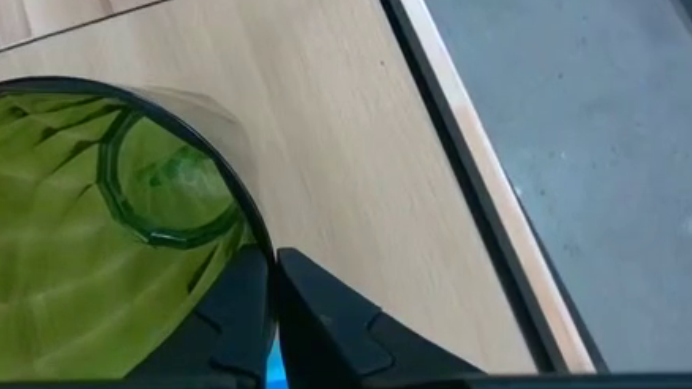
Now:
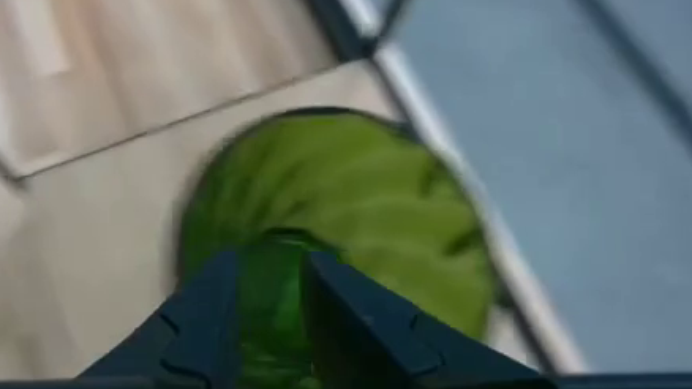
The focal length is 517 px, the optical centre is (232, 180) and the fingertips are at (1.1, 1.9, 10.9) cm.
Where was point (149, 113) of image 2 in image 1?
out of view
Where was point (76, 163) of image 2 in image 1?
[35, 44]
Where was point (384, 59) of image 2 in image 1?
out of view
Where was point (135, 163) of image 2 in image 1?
[97, 45]
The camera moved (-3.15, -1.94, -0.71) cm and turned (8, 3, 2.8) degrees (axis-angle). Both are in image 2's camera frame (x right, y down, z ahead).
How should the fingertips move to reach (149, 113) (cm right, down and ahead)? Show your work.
Match in image 1: out of view, so can't triangulate
Estimated depth ≈ 32.0 cm
Right of the camera = (x - centre x) · depth / focal length = (149 - 232) · 32.0 / 517 = -5.1 cm
Down from the camera = (y - centre y) · depth / focal length = (113 - 180) · 32.0 / 517 = -4.1 cm
From the fingertips = (right, down, depth) - fingertips = (-5.1, -4.1, 32.0) - (1.1, 1.9, 10.9) = (-6.2, -6.0, 21.1) cm
Between the fingers? no
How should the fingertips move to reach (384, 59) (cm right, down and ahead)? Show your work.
Match in image 1: out of view, so can't triangulate
Estimated depth ≈ 31.0 cm
Right of the camera = (x - centre x) · depth / focal length = (384 - 232) · 31.0 / 517 = 9.1 cm
Down from the camera = (y - centre y) · depth / focal length = (59 - 180) · 31.0 / 517 = -7.3 cm
From the fingertips = (right, down, depth) - fingertips = (9.1, -7.3, 31.0) - (1.1, 1.9, 10.9) = (8.0, -9.2, 20.1) cm
Between the fingers? no
